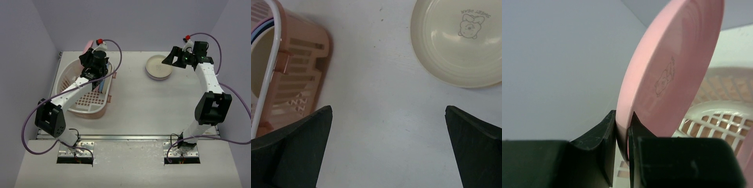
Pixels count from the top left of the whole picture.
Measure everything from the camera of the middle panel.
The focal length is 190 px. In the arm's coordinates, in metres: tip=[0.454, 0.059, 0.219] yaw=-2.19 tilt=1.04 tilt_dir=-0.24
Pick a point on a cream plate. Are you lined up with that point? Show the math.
Cream plate: pixel (479, 21)
Spot straight below the gripper: (457, 103)
Gap right in the image ≈ 0.050 m
Gap up in the image ≈ 0.121 m
Image right, in the arm's axes = (cos(yaw), sin(yaw)) = (cos(-2.19), sin(-2.19)) = (-0.580, -0.814)
Image up, in the arm's axes = (-sin(yaw), cos(yaw)) = (0.814, -0.580)
Move = gap right * image right + gap up * image up = 0.050 * (-0.580, -0.814) + 0.121 * (0.814, -0.580) = (0.069, -0.111) m
Target = tip + move = (0.454, 0.059) + (0.069, -0.111) = (0.523, -0.052) m
Length of the move = sqrt(0.069^2 + (-0.111)^2) = 0.131 m
Lined up (within 0.02 m)? 0.131 >= 0.02, so no
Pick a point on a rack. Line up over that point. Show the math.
Rack: pixel (296, 60)
Spot straight below the gripper: (457, 103)
Gap right in the image ≈ -0.321 m
Gap up in the image ≈ 0.095 m
Image right, in the arm's axes = (cos(yaw), sin(yaw)) = (cos(-2.19), sin(-2.19)) = (-0.580, -0.814)
Image up, in the arm's axes = (-sin(yaw), cos(yaw)) = (0.814, -0.580)
Move = gap right * image right + gap up * image up = -0.321 * (-0.580, -0.814) + 0.095 * (0.814, -0.580) = (0.264, 0.206) m
Target = tip + move = (0.454, 0.059) + (0.264, 0.206) = (0.718, 0.265) m
Length of the move = sqrt(0.264^2 + 0.206^2) = 0.335 m
Lined up before moving (within 0.02 m)? 0.335 >= 0.02, so no
